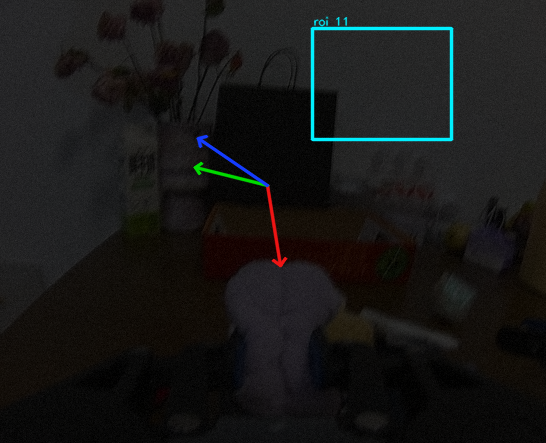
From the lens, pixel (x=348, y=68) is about 72.0 centimetres away.
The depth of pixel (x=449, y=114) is 75.5 centimetres.
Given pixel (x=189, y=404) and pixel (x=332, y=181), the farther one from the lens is pixel (x=332, y=181).
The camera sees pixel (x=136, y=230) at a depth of 61.8 centimetres.
